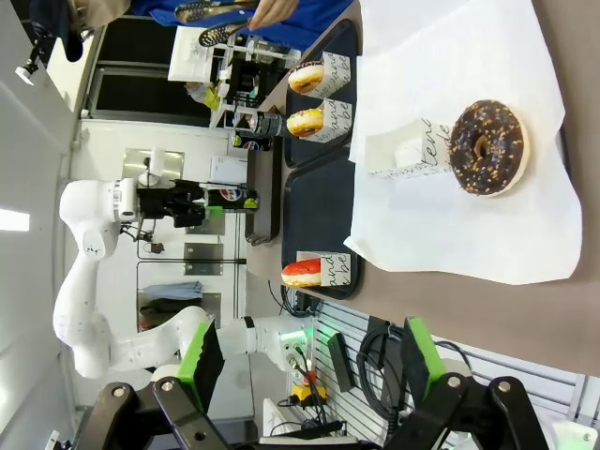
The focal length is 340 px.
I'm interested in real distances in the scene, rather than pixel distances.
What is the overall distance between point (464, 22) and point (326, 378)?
0.890 metres

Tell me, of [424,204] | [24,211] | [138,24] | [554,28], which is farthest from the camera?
[138,24]

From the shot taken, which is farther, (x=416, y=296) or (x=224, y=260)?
(x=224, y=260)

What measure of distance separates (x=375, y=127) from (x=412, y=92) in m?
0.073

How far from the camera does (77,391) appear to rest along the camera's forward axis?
344.6 cm

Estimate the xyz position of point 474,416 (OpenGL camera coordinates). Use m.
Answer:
(0.054, -0.054, -0.082)

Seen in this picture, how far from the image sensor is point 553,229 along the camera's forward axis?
234mm

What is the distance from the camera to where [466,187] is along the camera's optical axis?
30.3 centimetres

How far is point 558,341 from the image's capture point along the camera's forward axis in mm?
230

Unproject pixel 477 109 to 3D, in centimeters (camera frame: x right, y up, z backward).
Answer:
(17.6, 12.2, -28.3)

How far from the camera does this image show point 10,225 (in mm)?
2296

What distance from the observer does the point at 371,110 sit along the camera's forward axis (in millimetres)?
447

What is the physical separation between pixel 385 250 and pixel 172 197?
38.8cm

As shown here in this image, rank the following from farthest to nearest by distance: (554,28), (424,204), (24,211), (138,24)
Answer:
(138,24) → (24,211) → (424,204) → (554,28)

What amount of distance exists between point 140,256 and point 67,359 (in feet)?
5.406

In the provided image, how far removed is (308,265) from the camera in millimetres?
559

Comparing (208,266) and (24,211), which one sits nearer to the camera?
(24,211)

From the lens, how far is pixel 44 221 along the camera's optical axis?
2999 mm

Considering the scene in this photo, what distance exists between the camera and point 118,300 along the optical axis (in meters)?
3.842

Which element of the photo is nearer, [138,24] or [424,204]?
[424,204]

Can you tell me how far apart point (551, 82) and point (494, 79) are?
0.071 m

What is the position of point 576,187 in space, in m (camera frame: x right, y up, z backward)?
(0.240, 0.042, -0.219)

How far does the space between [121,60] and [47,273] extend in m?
2.879
